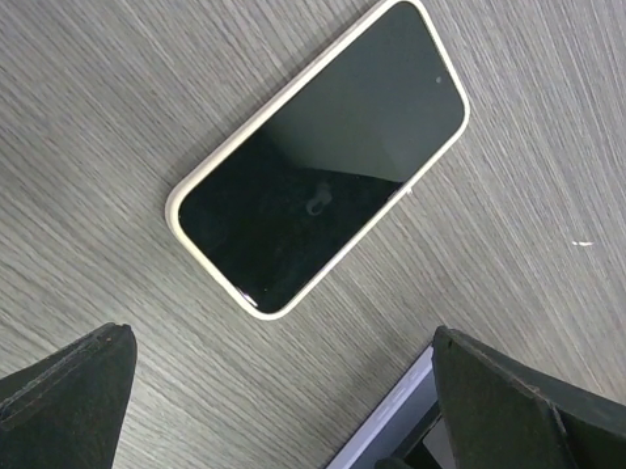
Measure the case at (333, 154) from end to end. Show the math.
True span: about 15.0 cm
Edges: (208, 271), (444, 51)
Span in pixels = sqrt((444 - 208)^2 + (271 - 51)^2) = 323 px
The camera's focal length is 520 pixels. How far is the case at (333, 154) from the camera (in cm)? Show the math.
Distance = focal length * true span / span in pixels = 520 * 15.0 / 323 = 24.1 cm
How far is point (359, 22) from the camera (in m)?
0.221
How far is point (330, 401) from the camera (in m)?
0.278
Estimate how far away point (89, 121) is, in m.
0.189
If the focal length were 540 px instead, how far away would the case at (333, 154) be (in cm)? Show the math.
Distance = focal length * true span / span in pixels = 540 * 15.0 / 323 = 25.1 cm
